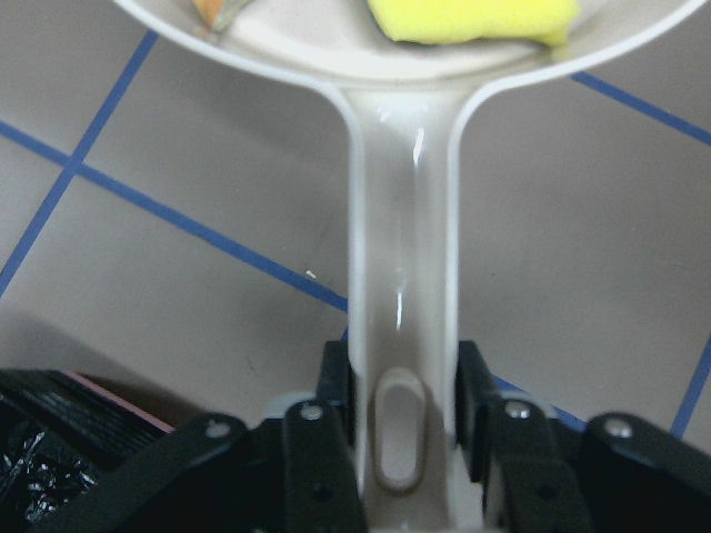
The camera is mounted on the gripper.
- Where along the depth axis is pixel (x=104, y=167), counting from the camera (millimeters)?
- Around 404 mm.
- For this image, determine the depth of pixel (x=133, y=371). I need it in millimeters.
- Around 364 mm.
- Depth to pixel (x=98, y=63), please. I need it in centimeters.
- Around 42.2 cm.
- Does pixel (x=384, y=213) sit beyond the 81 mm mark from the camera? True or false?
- True.
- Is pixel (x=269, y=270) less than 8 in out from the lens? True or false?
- False.
